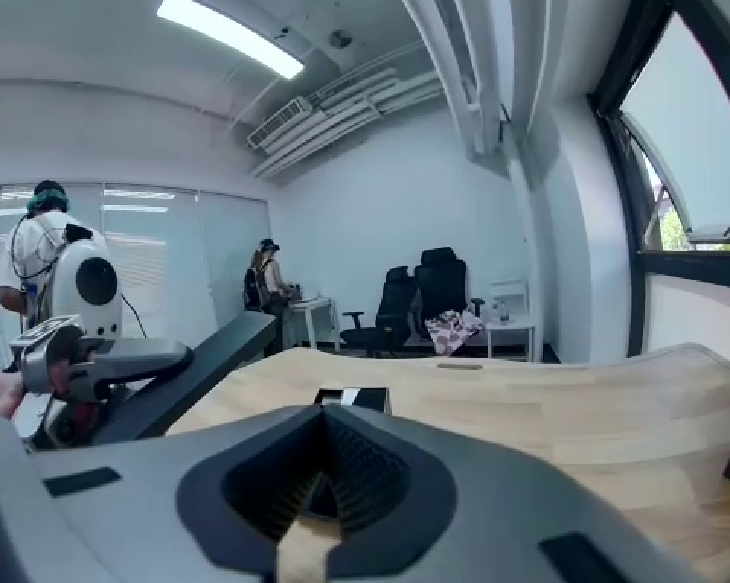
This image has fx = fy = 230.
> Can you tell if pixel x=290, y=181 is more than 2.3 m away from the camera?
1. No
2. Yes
2
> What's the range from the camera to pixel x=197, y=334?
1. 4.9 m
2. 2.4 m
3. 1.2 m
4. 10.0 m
2
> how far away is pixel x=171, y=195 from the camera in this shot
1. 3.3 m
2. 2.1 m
2
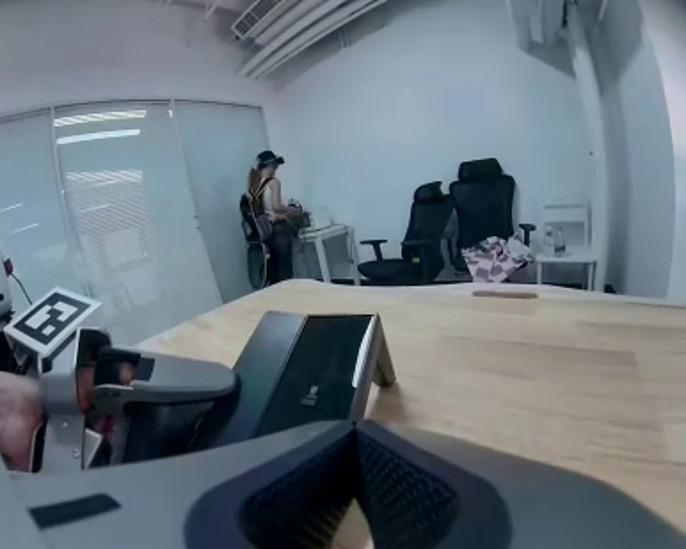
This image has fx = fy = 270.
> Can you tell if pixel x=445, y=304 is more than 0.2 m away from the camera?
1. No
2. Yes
2
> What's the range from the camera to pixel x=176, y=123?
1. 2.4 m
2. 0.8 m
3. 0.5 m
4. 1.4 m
1
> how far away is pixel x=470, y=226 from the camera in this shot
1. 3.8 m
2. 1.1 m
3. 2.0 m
3
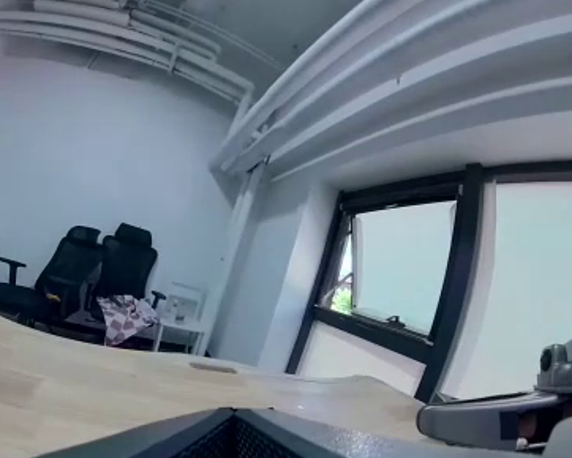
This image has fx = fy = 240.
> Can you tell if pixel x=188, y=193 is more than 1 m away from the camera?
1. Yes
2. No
1
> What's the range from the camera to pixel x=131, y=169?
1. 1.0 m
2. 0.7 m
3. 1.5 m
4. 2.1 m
4
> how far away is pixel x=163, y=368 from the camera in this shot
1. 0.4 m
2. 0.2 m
1
